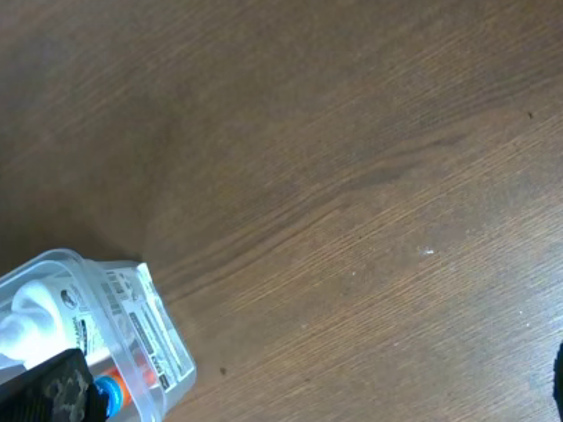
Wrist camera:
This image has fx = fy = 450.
Prompt: I need to know whether the bottle near (14,336) is less than 10 cm from the hand's fingertips. (yes/no)
Response: No.

